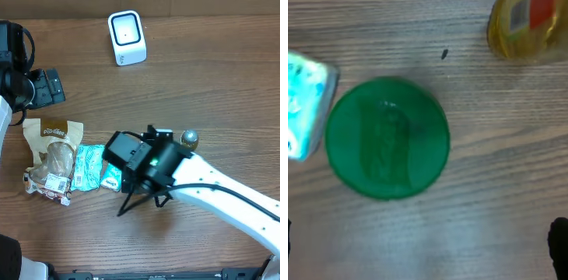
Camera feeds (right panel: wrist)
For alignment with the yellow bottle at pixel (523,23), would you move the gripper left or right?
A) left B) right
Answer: B)
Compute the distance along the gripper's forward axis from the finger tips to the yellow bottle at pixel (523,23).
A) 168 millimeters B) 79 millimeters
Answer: B)
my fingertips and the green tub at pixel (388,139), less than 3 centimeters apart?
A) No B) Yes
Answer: A)
